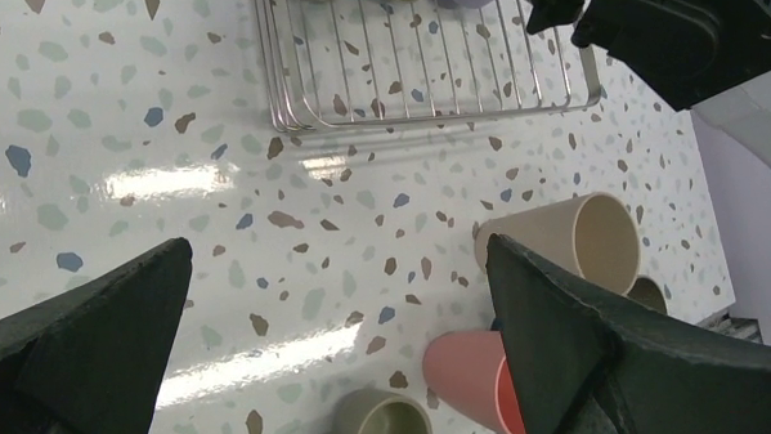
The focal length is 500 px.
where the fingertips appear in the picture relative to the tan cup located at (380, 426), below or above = above
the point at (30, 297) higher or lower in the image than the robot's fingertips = lower
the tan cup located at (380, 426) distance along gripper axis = 27 mm
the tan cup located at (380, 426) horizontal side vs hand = right
